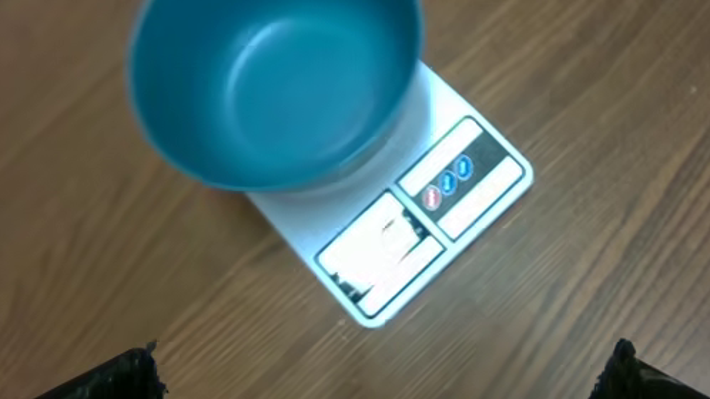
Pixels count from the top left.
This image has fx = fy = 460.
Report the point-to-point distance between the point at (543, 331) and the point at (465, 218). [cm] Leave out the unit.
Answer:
8.6
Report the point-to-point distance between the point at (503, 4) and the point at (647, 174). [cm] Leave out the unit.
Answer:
16.0
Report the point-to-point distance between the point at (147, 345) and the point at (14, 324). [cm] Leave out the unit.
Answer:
11.3
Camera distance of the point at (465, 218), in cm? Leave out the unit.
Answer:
29.5
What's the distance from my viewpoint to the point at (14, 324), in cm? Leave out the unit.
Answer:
36.4
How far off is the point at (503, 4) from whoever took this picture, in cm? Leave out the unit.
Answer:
34.2
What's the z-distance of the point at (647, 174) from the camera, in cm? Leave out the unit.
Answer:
29.1
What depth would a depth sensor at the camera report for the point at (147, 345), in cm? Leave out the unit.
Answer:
33.6
